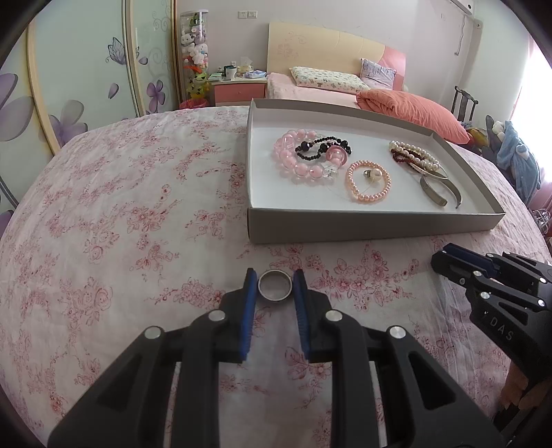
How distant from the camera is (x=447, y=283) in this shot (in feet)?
0.421

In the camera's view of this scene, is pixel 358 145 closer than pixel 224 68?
Yes

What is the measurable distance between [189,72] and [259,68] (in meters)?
0.661

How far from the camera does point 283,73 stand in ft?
5.366

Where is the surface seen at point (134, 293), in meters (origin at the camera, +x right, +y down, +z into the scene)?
(-0.092, 0.045, 0.112)

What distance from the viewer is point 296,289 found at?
0.101 metres

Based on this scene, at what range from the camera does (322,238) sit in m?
0.143

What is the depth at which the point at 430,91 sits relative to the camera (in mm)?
1743

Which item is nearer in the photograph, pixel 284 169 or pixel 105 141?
pixel 284 169

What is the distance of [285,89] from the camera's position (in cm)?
131.8

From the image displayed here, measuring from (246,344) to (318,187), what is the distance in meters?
0.148

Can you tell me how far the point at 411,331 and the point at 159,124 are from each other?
0.383 m

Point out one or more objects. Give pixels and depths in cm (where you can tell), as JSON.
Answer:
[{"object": "floral cloth", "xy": [121, 214], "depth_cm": 15.2}, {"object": "silver ring", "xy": [276, 284]}]

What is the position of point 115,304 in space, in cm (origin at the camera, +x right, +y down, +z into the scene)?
(-10.6, 5.3, 10.4)

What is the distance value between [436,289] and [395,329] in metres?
0.104

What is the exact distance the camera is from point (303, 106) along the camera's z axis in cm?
25.6

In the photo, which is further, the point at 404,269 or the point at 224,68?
the point at 224,68

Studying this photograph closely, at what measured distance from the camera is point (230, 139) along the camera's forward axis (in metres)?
0.233
